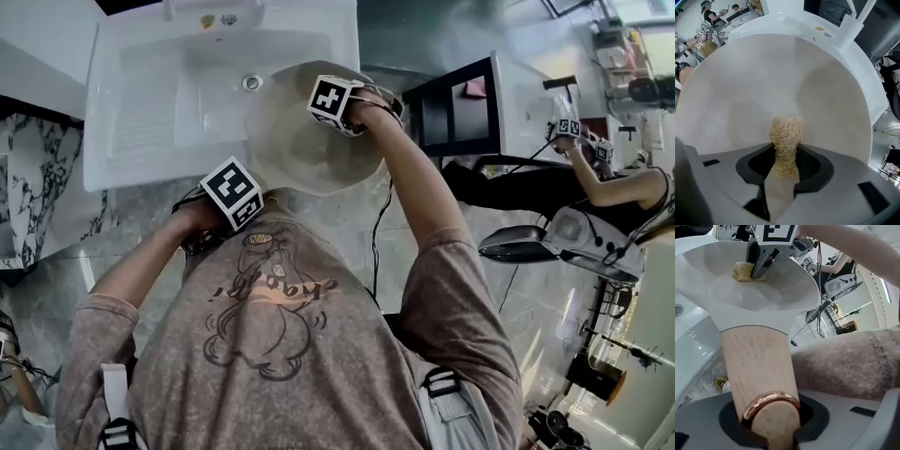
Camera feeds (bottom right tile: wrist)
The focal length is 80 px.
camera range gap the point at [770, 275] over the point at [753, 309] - 4.5 centimeters.
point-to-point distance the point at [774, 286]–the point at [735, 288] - 11.4 centimeters.
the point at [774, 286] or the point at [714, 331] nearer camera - The point at [714, 331].
